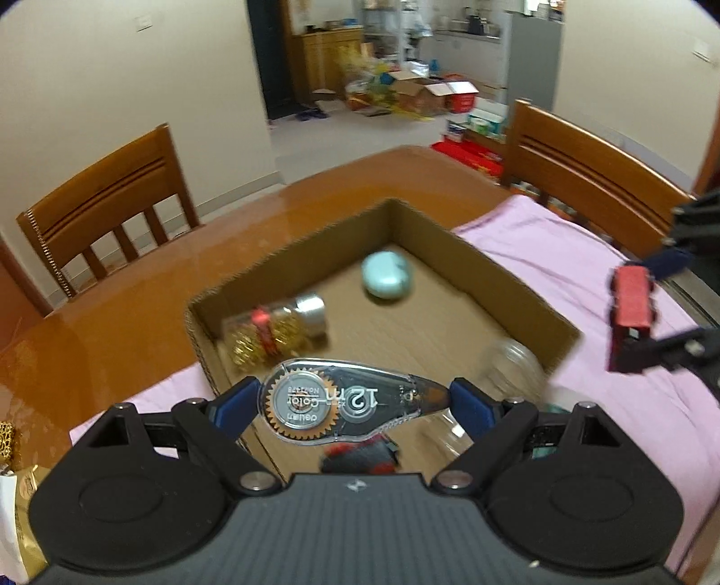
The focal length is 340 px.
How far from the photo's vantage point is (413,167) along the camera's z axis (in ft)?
1.849

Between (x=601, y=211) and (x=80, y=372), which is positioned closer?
(x=80, y=372)

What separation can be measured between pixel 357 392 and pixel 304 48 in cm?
379.0

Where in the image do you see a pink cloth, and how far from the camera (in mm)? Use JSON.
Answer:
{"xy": [563, 252], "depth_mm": 388}

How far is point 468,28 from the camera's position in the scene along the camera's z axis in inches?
125.06

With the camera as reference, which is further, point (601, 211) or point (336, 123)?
point (336, 123)

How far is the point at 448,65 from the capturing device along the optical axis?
3633 mm

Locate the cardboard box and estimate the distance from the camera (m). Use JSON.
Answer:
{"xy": [518, 293], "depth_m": 0.270}

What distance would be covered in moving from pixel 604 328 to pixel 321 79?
375.9cm

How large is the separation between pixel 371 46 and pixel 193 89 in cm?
275.1

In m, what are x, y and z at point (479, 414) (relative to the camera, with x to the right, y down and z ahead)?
(0.046, 0.041, 0.114)

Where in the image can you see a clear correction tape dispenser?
(347, 405)

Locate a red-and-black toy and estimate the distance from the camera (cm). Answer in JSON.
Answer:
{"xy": [360, 455], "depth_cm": 20.0}

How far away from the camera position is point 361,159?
592 mm

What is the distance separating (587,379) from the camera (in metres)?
0.276

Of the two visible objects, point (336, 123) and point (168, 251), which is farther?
point (336, 123)

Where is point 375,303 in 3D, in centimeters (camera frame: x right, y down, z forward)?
(1.9, 0.1, 34.2)

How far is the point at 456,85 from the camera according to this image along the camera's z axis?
2758mm

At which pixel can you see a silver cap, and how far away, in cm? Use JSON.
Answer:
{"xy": [311, 314], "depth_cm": 28.8}

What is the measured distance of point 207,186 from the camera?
183.0 centimetres

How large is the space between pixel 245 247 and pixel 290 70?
12.293 feet

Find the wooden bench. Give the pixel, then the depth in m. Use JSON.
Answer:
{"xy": [112, 189], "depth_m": 0.533}

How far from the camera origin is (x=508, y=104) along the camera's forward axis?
69.05 inches
